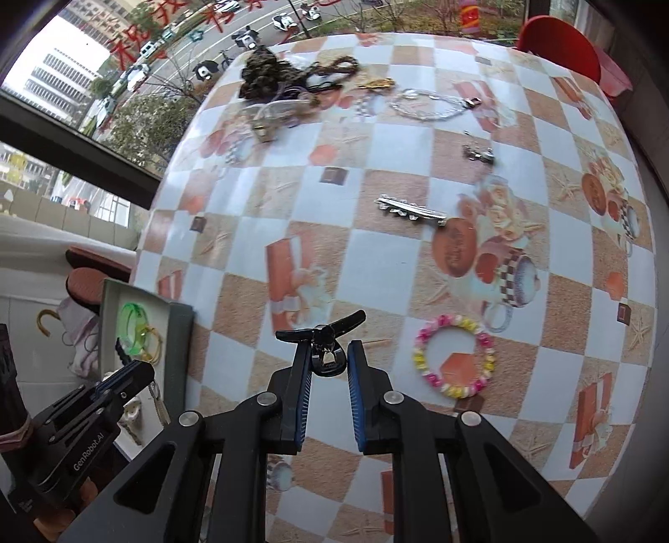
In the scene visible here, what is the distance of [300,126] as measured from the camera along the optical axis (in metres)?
0.270

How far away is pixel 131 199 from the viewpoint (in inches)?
23.87

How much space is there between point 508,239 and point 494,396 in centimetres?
13.6

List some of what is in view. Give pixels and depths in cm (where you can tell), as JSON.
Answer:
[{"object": "small metal charm", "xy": [479, 153], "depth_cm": 20.1}, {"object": "checkered tablecloth", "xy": [376, 267], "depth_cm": 21.8}, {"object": "silver barrette", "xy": [412, 211], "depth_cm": 20.8}, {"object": "red chair", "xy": [560, 46]}, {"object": "clear bead bracelet", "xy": [427, 105]}, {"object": "pastel bead bracelet", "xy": [454, 355]}]

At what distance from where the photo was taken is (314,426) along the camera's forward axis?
21.1 centimetres

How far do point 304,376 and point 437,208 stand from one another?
0.190 metres

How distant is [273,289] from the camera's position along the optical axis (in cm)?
24.5

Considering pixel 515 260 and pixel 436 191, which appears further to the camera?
pixel 436 191

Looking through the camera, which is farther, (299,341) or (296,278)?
(296,278)

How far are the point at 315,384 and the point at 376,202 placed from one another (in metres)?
0.173

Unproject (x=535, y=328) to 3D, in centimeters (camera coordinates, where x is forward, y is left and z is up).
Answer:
(16.5, -17.8, -3.7)

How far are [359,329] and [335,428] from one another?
0.093 meters

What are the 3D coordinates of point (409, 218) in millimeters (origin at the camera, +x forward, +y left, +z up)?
(215, -72, 59)

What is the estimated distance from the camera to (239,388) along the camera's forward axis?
24.0cm

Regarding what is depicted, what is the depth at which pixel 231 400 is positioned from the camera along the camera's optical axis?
0.792ft

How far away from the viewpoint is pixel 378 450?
64 millimetres

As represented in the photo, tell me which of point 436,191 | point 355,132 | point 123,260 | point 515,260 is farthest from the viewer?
point 123,260

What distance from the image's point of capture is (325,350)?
110mm
